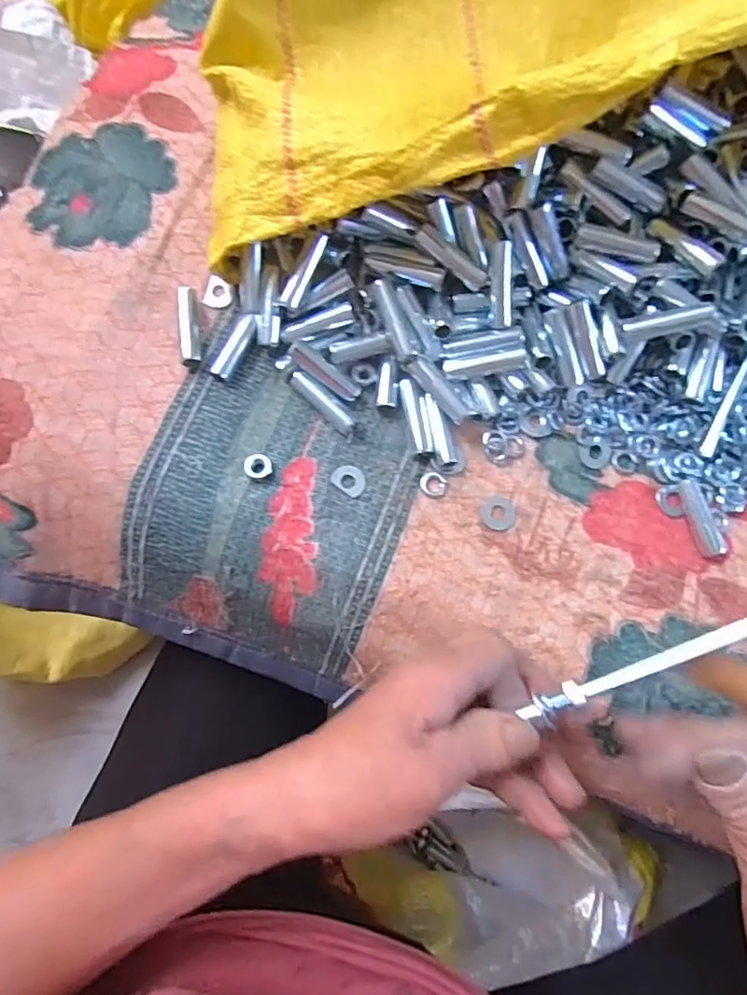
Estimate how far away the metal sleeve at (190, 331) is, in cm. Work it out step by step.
Edge pixels: (184, 286), (191, 366)
True size ≈ 4.4 cm
Size in pixels = √((191 - 184)² + (366 - 286)²) = 80 px
Focal length ≈ 590 px
Distance from the camera = focal length · true size / size in pixels = 590 · 4.4 / 80 = 32.5 cm
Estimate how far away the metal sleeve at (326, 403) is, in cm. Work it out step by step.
Edge pixels: (293, 372), (353, 431)
True size ≈ 4.6 cm
Size in pixels = √((353 - 293)² + (431 - 372)²) = 84 px
Distance from the camera = focal length · true size / size in pixels = 590 · 4.6 / 84 = 32.3 cm
